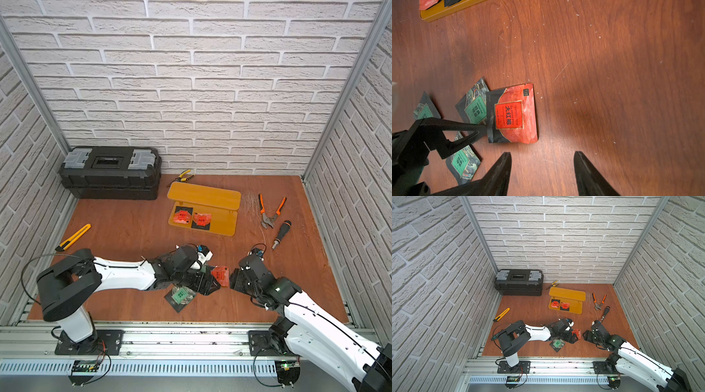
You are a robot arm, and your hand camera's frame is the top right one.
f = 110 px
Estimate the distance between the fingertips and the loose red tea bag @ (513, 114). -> About 0.088m
